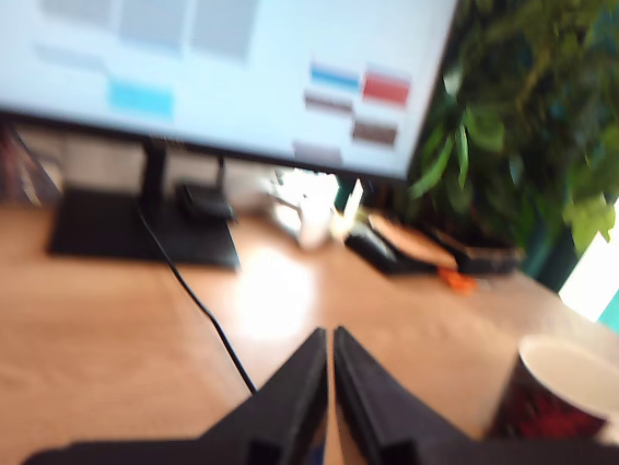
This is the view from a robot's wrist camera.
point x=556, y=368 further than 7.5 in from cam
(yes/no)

Yes

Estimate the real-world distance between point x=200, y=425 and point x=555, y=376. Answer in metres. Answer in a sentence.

A straight line from point x=200, y=425 to point x=555, y=376 would be 0.257 m long.

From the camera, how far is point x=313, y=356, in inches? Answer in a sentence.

The distance between the lens and point x=313, y=356 is 4.4 in.

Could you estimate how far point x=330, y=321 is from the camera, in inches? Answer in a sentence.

From the lens, point x=330, y=321 is about 16.8 in away.

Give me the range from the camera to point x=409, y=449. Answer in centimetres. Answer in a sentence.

The camera is separated from point x=409, y=449 by 5.8 cm.

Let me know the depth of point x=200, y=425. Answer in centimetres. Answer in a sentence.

The camera sees point x=200, y=425 at a depth of 29.3 cm.

